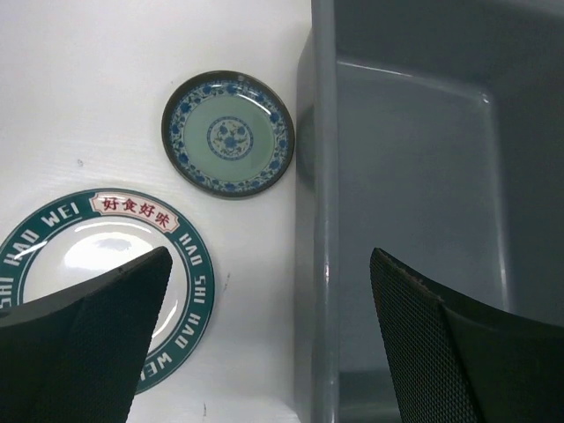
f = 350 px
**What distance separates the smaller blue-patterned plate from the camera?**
15.9 inches

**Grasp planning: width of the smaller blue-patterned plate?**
5.9 inches

